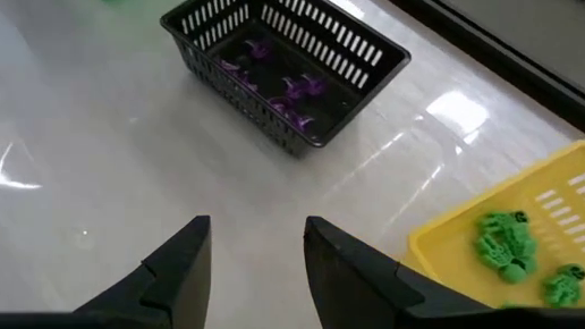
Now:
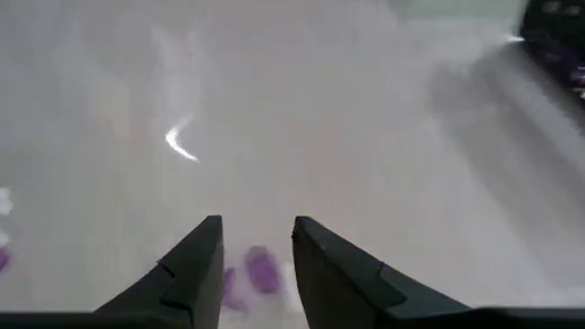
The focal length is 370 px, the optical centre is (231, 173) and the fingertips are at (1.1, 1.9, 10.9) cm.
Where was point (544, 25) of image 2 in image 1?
[202, 54]
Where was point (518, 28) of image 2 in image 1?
[186, 63]
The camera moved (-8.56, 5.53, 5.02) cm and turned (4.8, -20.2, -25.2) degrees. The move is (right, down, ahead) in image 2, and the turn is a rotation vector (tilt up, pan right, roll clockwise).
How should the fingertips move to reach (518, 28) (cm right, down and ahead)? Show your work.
Same point in image 1: (186, 63)
Lens distortion: small
Without the rotation = (186, 63) rotated by (-4.8, 20.2, 25.2) degrees = (360, 112)
Parallax in x = 360 − 518 = -158 px
Pixels from centre = 360 − 231 = 129 px
Depth = (focal length × move right − pixels from centre × move ahead) ÷ parallax = (370 × (-8.56) − 129 × 5.02) ÷ (-158) = (-3167.2 − 647.58) ÷ (-158) = -3814.78 ÷ (-158) = 24.1 cm
Right of the camera ≈ 19.0 cm
Down from the camera ≈ -9.6 cm
Offset = (right, down, depth) − fingertips = (19.0, -9.6, 24.1) − (1.1, 1.9, 10.9) = (17.9, -11.5, 13.2) cm
Is that point where the fingertips would close? no
